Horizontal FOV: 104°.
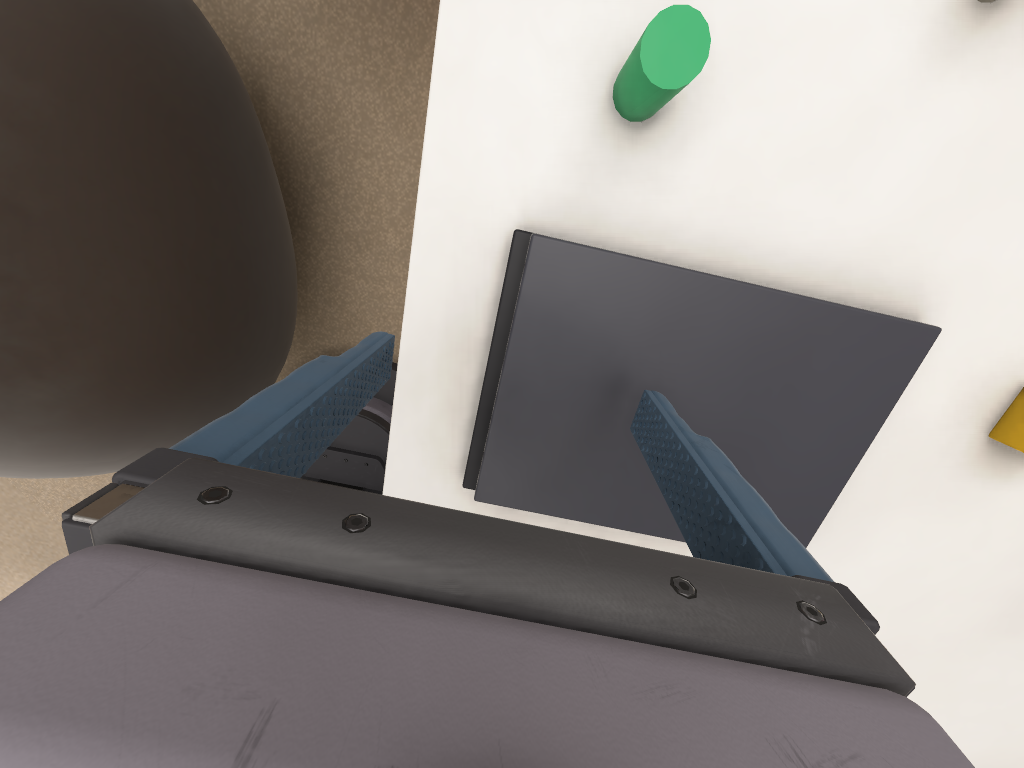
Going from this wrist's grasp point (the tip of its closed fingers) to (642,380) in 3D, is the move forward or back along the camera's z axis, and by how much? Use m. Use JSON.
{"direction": "forward", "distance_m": 0.036}

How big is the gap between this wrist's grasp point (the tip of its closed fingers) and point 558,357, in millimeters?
44

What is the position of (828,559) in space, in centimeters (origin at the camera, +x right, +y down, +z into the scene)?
(25.3, 14.1, 32.1)

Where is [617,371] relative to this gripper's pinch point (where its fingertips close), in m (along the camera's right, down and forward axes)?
(0.061, -0.007, 0.034)

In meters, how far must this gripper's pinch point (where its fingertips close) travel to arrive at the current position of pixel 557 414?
0.056

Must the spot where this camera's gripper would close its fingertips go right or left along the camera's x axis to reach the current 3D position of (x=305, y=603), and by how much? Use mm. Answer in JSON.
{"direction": "left", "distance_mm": 30}

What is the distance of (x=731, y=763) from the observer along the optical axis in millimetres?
47

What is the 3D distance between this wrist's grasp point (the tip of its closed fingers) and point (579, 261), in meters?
0.076

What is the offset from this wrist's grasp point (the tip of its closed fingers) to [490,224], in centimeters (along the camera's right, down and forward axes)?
(-1.5, -9.5, 3.1)

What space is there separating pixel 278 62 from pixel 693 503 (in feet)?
3.619

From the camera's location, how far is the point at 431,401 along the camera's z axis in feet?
0.925

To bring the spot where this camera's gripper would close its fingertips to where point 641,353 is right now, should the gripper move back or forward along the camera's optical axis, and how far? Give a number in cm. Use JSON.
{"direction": "forward", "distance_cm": 3.0}

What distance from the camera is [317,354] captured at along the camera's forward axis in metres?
1.035

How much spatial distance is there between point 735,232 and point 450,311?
17.8 centimetres

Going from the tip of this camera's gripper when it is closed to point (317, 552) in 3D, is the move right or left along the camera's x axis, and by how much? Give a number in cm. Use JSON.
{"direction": "left", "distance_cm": 3.2}

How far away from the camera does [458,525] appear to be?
74mm

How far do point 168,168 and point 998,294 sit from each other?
0.785m

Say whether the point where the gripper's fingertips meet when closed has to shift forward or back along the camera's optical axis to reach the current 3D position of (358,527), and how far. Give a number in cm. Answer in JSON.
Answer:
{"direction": "back", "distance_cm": 14.1}

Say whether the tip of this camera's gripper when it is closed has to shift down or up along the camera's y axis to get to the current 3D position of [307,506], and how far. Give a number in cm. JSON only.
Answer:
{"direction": "down", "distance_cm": 2.2}

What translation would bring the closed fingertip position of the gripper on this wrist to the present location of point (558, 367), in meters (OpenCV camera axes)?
(0.026, -0.010, 0.034)
